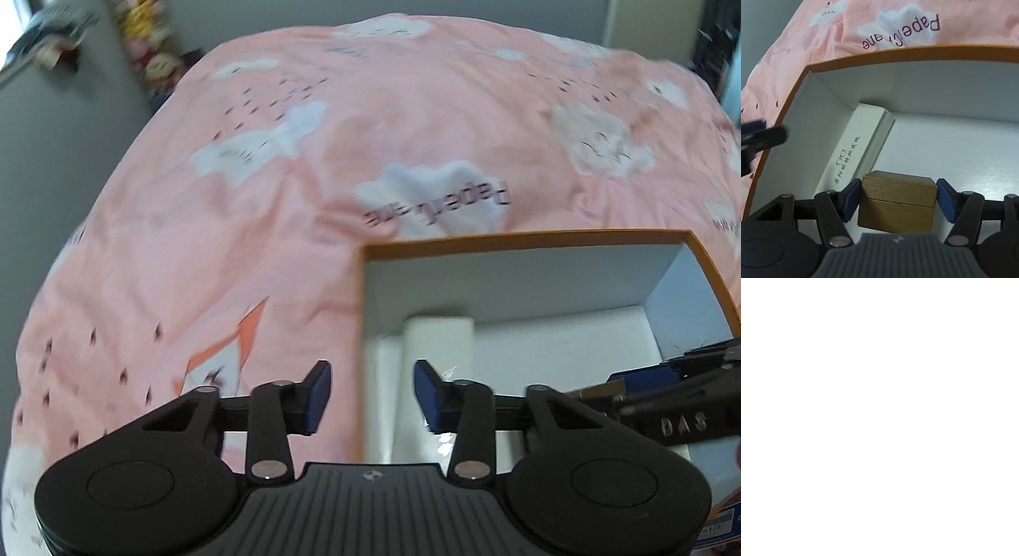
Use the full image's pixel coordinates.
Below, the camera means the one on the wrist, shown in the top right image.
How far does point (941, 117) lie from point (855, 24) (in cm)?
22.8

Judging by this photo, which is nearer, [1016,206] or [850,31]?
[1016,206]

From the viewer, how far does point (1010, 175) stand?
0.174m

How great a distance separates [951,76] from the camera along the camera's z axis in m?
0.162

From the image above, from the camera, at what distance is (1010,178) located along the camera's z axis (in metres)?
0.173

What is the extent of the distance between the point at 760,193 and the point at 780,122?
8.8 centimetres

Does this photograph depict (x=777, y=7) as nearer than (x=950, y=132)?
No

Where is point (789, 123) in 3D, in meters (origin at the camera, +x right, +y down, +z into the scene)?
(-0.113, -0.018, 0.232)

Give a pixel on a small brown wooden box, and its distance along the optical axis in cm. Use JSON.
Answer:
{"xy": [898, 204], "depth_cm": 12.2}

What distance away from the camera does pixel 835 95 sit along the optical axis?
10.63 inches

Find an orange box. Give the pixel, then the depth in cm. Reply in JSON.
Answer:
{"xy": [946, 53], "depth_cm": 13.8}

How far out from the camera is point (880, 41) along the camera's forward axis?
299mm

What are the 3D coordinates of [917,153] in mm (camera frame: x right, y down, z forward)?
(44, 18, 237)

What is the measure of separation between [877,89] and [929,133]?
0.081 metres

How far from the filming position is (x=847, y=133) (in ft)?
0.881

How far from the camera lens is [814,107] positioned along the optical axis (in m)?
0.262

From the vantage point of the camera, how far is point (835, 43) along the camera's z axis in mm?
332

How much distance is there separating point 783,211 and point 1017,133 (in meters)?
0.222

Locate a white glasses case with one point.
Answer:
(855, 148)

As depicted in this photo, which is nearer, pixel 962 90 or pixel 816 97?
pixel 962 90
